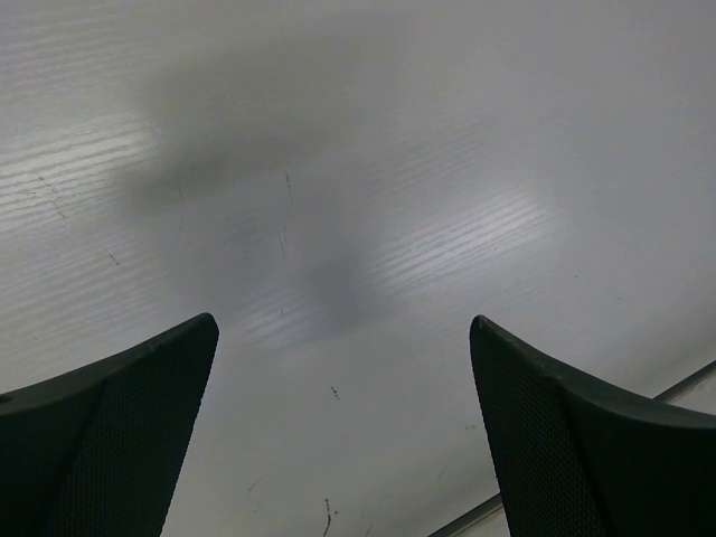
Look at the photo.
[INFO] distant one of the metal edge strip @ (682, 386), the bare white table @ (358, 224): the metal edge strip
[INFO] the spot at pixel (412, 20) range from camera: 23.0 cm
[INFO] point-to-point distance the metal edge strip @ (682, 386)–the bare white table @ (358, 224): 37.8 cm
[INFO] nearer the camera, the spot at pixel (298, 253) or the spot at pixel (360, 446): the spot at pixel (298, 253)
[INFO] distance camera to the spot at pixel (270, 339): 25.2 cm
